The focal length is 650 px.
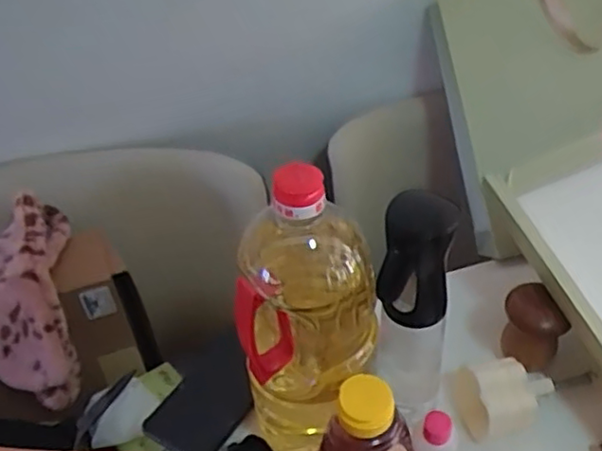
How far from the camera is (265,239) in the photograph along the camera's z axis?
1.631 ft

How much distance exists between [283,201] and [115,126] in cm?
73.3

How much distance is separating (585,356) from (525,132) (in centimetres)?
29.5

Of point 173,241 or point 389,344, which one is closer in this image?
point 389,344

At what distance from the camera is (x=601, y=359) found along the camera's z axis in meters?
0.606

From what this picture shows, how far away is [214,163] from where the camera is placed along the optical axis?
825mm

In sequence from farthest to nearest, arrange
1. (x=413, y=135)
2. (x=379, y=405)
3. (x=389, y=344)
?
(x=413, y=135) > (x=389, y=344) > (x=379, y=405)

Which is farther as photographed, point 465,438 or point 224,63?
point 224,63

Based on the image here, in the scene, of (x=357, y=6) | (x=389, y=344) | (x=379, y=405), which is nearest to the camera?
(x=379, y=405)

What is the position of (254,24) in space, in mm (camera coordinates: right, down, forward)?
(-56, -244, 785)

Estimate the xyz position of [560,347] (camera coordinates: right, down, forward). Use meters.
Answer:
(0.257, 0.121, 0.626)

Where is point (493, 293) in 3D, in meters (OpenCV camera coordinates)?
(0.223, 0.079, 0.739)

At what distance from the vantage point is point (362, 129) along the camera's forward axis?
0.837m

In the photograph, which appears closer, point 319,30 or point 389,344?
point 389,344

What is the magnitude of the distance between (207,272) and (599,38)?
0.604 meters

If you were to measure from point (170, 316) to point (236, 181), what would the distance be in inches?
10.52

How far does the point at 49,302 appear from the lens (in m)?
0.682

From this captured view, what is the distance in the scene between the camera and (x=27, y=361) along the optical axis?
0.680m

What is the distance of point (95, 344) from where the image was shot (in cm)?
75.8

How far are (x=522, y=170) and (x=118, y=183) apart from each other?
0.527 meters

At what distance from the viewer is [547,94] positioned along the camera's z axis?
0.762m

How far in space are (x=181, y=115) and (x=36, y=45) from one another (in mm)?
224

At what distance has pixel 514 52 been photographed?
73.5 centimetres
